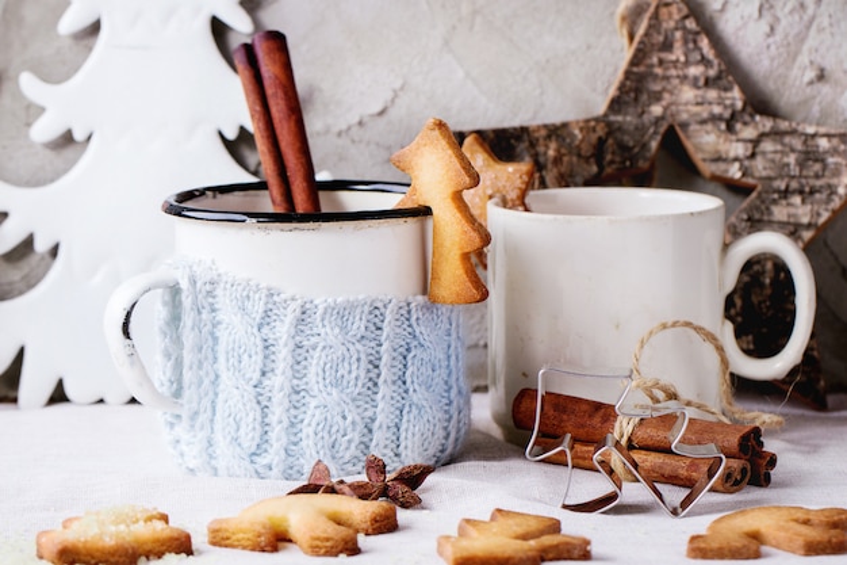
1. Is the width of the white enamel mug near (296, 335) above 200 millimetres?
no
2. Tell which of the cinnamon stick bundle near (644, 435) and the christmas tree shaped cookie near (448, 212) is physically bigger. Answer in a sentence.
Comparing the christmas tree shaped cookie near (448, 212) with the cinnamon stick bundle near (644, 435) by longest dimension, the larger is the cinnamon stick bundle.
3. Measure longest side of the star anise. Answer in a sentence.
The length of the star anise is about 38 millimetres.
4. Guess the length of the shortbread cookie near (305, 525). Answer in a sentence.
The overall length of the shortbread cookie near (305, 525) works out to 51 millimetres.
